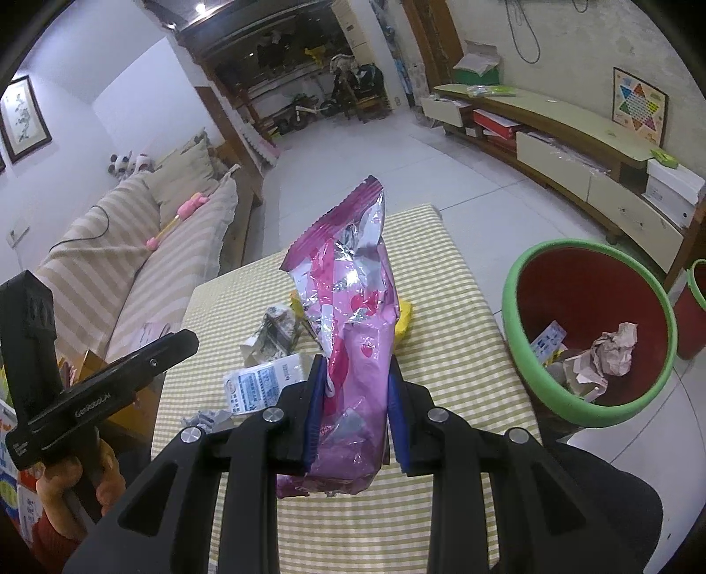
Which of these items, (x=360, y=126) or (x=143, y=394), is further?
(x=360, y=126)

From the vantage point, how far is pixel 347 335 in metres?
0.113

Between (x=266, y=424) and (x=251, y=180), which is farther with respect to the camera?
(x=251, y=180)

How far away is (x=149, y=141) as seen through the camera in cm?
136.8

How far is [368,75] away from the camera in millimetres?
2207

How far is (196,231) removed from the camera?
39.83 inches

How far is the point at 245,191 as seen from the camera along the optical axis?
1.632 metres

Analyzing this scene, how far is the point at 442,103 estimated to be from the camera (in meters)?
1.339

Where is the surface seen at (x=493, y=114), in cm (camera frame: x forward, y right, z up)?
(110.5, 78.0, 101.1)

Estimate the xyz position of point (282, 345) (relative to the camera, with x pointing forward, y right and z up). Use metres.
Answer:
(0.331, -0.089, -0.062)

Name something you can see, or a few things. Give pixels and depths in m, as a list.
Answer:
- crumpled scrap (203,419): 0.260 m

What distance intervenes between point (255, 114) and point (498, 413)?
3.989 meters

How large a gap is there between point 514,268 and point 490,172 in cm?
131.7

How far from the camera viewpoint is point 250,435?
68 mm

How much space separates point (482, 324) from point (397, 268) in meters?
0.150

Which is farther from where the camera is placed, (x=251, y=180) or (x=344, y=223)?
(x=251, y=180)

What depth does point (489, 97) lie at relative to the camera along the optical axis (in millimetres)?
1041

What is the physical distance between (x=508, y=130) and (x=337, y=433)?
1.512 m
